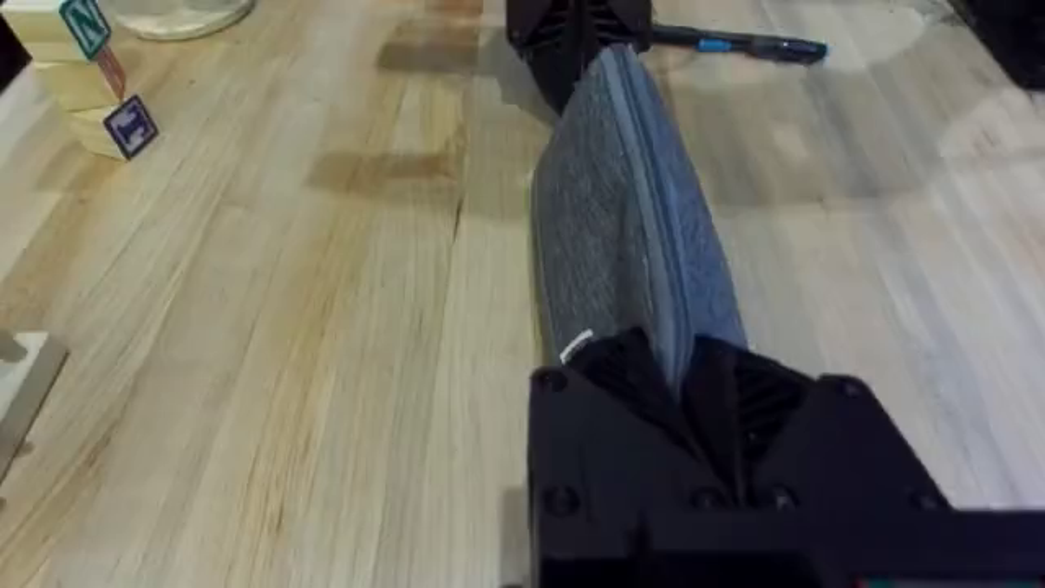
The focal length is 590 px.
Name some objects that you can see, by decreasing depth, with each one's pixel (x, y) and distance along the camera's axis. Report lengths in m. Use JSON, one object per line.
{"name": "black pen", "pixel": [758, 46], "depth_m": 0.429}
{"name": "wooden letter block", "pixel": [123, 131], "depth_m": 0.351}
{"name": "wooden letter block", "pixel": [102, 82], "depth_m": 0.330}

